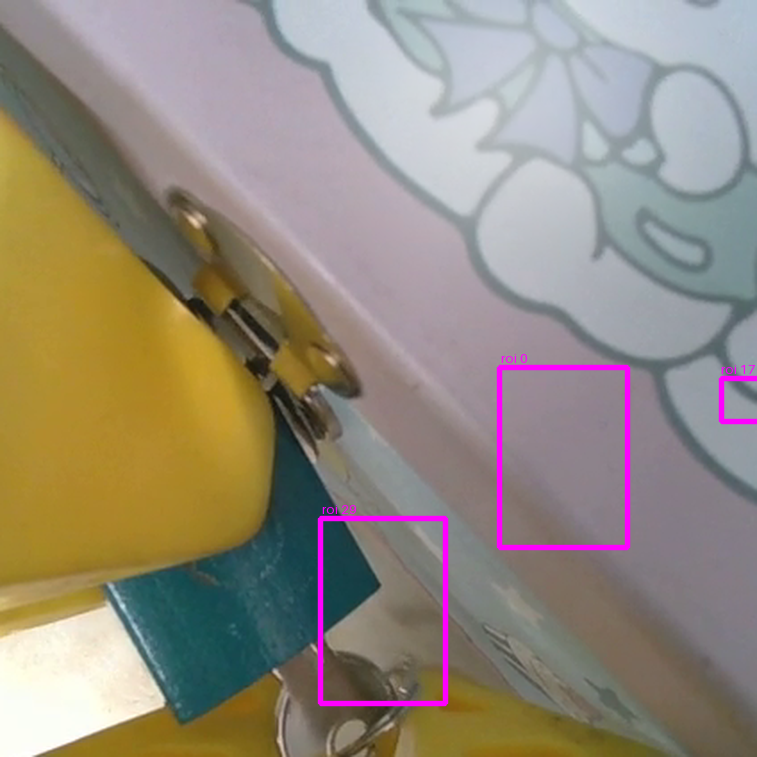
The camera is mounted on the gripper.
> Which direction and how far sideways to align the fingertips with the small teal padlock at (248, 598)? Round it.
Left by 0.01 metres
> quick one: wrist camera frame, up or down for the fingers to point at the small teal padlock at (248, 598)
Up
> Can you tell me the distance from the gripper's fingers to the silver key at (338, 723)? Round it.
Around 0.02 metres
